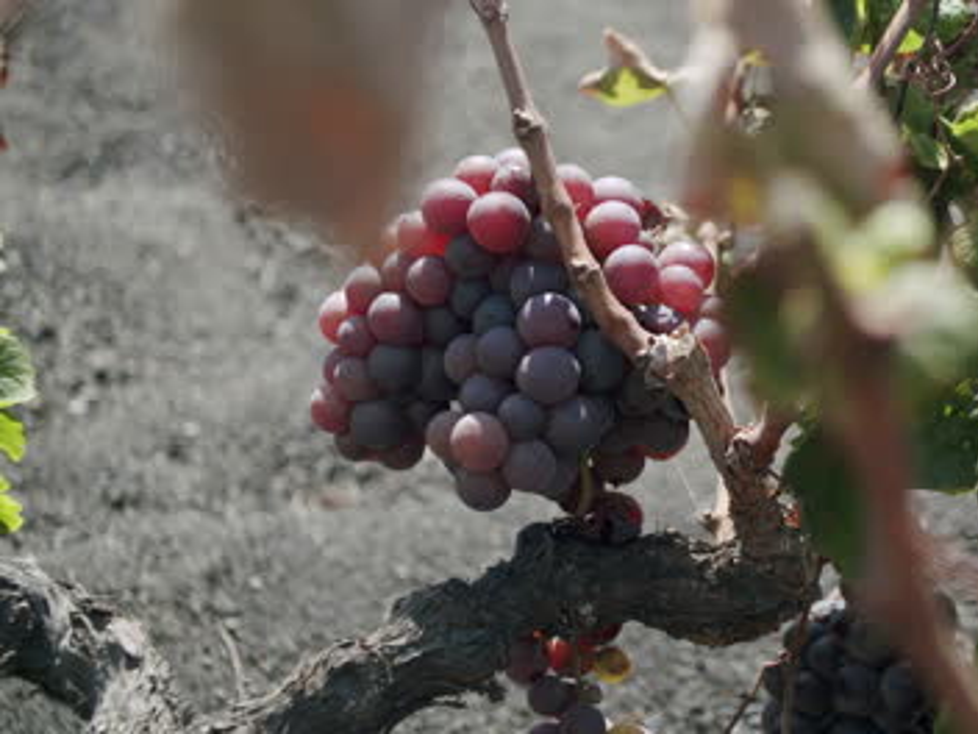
**Question:** What distance separates the red grape bunch @ [512, 337] from the camera?
**Answer:** 61.5 cm.

**Question:** What distance separates the spot at [384, 154] from the camera?
**Answer:** 29.3 cm.

**Question:** What distance separates the spot at [270, 51] from the camera?
**Answer:** 29.3 cm.

**Question:** What distance separates the spot at [529, 412] from the camera?
**Answer:** 60.8 cm.

